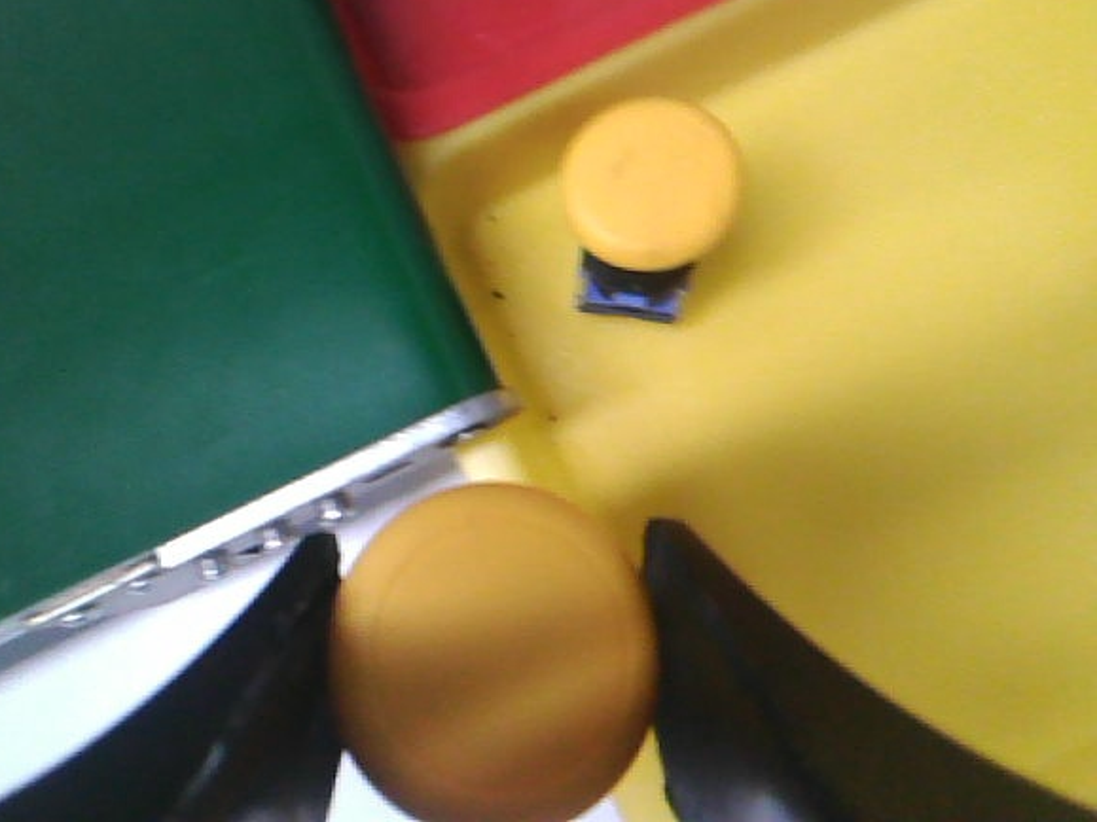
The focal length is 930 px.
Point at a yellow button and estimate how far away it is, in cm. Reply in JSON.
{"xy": [652, 163], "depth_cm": 20.0}
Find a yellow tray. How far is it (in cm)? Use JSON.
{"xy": [863, 410], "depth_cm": 25.9}
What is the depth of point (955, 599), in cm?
24.7
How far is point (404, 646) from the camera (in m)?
0.096
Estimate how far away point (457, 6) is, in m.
0.289
